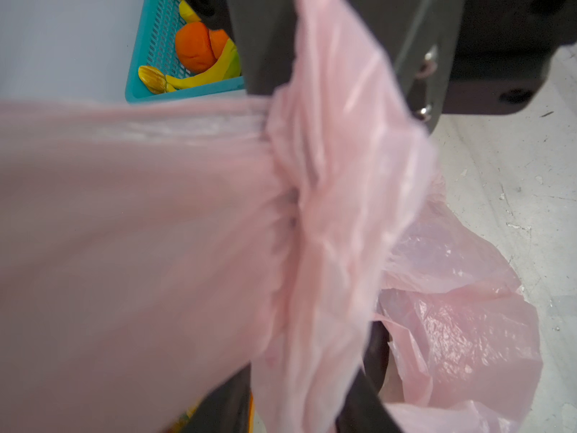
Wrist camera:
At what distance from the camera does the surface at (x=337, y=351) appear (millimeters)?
~62 millimetres.
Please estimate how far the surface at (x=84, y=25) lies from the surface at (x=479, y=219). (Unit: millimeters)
~622 millimetres.
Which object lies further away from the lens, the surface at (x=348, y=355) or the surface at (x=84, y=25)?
The surface at (x=84, y=25).
